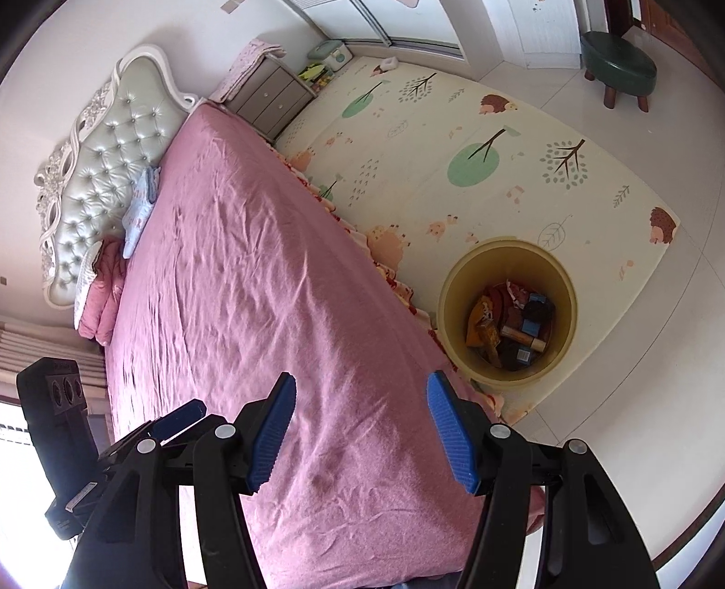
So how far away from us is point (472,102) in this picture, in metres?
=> About 0.891 metres
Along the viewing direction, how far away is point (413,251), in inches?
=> About 35.5 inches
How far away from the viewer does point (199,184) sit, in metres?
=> About 0.771 metres
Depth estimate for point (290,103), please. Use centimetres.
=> About 141.3 centimetres
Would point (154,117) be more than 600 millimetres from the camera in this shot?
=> Yes
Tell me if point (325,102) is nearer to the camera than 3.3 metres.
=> Yes
